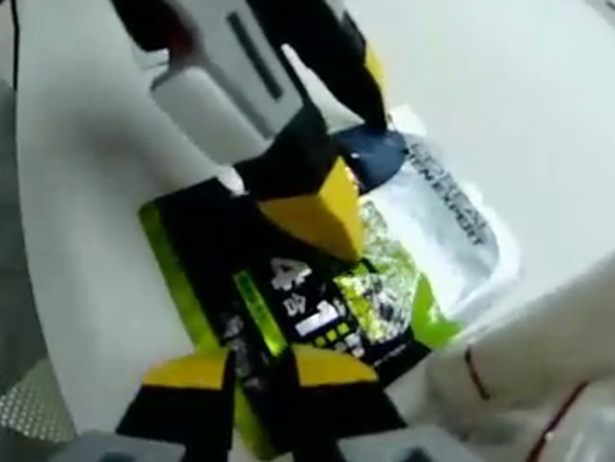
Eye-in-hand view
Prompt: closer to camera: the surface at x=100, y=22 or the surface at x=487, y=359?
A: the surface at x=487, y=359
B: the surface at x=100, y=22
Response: A

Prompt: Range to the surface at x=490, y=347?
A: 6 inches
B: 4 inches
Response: B

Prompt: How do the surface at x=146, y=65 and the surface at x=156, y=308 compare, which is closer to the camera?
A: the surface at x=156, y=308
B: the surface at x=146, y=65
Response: A

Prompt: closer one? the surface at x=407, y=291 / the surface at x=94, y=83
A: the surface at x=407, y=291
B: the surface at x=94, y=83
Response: A

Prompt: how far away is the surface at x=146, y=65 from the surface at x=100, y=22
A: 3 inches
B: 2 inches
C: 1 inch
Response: A

